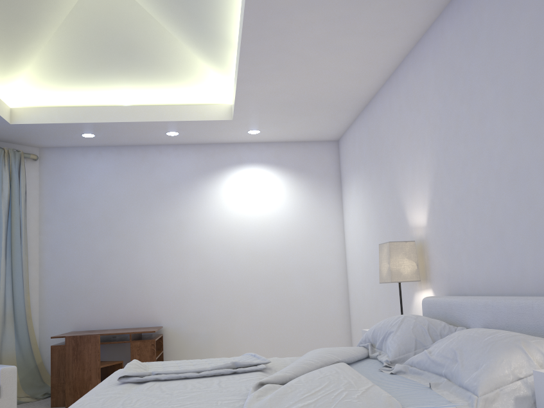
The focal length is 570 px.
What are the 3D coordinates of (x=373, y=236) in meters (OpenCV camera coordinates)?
(0.90, 0.29, 5.03)

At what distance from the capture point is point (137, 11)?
184 inches

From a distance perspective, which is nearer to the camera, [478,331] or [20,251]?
[478,331]

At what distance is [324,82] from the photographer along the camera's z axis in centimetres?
450

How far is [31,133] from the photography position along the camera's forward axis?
5.45m

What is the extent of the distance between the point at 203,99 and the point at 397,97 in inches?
78.0

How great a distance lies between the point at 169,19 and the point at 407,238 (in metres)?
2.55

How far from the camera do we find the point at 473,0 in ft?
9.97

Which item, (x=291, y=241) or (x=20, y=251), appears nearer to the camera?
(x=20, y=251)

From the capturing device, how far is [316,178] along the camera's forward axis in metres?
6.19

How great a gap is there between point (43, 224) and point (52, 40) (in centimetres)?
194

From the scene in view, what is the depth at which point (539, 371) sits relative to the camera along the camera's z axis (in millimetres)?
1778

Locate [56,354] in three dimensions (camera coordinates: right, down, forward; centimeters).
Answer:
(-188, 131, 492)

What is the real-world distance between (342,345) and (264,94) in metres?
2.80

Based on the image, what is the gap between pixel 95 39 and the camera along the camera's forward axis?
15.9ft

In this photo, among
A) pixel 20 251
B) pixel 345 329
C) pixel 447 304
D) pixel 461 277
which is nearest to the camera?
pixel 447 304

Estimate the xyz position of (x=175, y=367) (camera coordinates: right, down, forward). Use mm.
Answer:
(-469, 797, 2747)

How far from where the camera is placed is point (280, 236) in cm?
605

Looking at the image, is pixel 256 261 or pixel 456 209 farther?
pixel 256 261

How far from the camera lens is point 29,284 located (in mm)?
5661

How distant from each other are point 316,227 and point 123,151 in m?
2.20

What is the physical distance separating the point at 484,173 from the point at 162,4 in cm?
281

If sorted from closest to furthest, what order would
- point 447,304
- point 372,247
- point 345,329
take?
point 447,304, point 372,247, point 345,329
